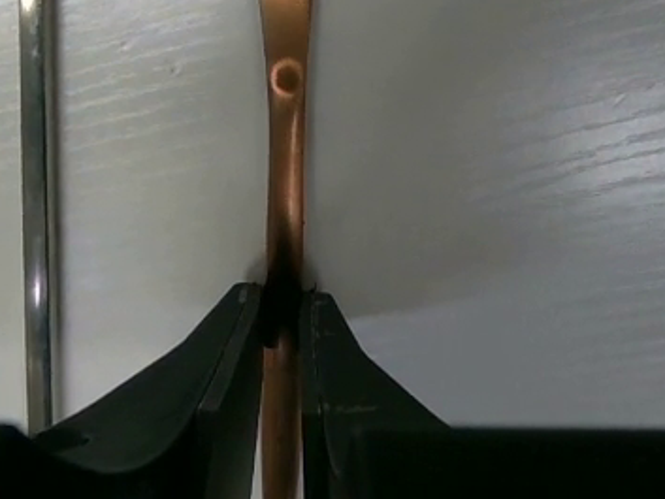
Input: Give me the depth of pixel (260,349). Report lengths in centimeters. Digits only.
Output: 14
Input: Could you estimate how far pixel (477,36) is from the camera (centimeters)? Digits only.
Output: 12
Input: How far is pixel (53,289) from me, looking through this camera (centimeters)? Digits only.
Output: 15
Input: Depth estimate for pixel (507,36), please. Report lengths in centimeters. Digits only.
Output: 12
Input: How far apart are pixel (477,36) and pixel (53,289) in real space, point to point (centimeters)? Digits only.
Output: 10
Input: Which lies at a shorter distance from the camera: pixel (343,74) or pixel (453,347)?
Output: pixel (343,74)
